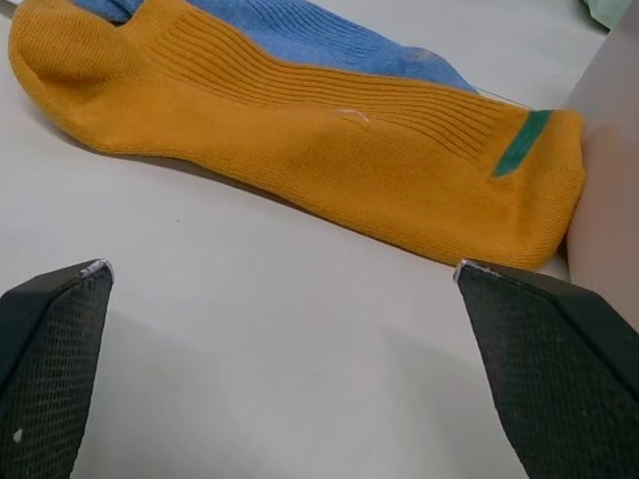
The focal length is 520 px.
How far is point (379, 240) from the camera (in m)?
0.16
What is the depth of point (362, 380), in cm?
12.3
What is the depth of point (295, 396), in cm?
11.7
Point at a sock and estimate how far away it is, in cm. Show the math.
Pixel: (448, 173)
Edge pixels: (11, 37), (573, 206)
Size in pixels = sqrt((573 - 11)**2 + (206 - 37)**2) = 587 px
Physical size ~ 18.8 cm
Distance from the camera = focal length * physical size / size in pixels = 520 * 18.8 / 587 = 16.7 cm
